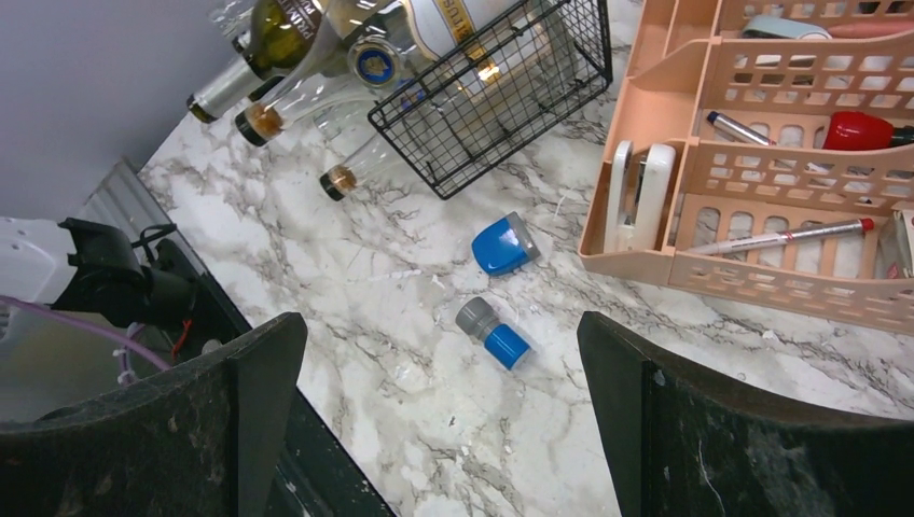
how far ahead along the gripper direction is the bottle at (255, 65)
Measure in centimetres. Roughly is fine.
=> 31
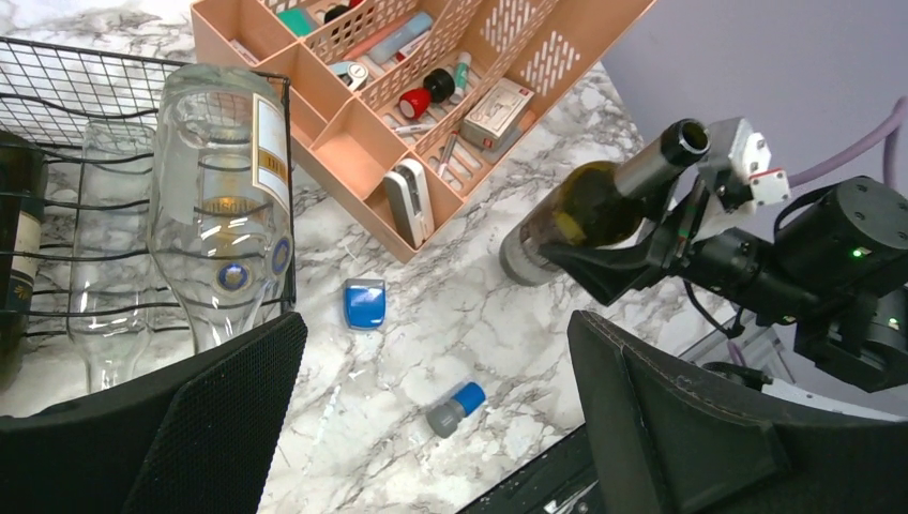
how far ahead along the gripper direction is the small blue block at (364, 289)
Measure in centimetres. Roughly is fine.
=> 21
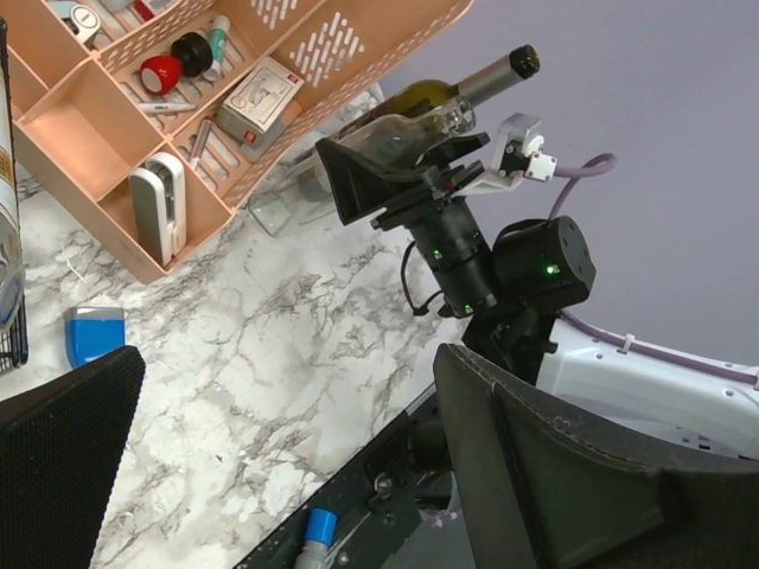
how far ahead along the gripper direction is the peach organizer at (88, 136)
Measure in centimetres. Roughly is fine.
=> 30
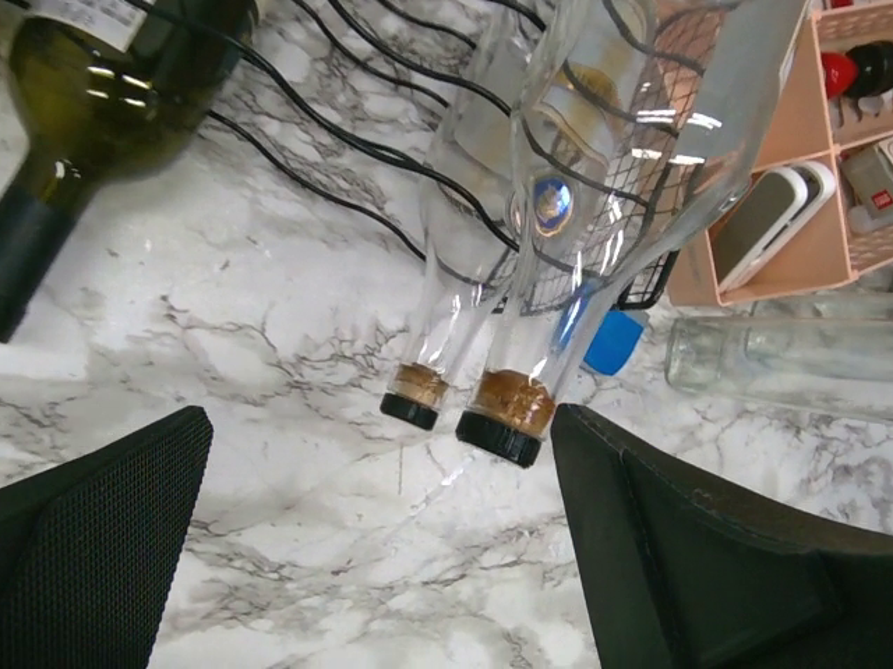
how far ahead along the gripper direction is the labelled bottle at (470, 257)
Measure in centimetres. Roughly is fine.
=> 20
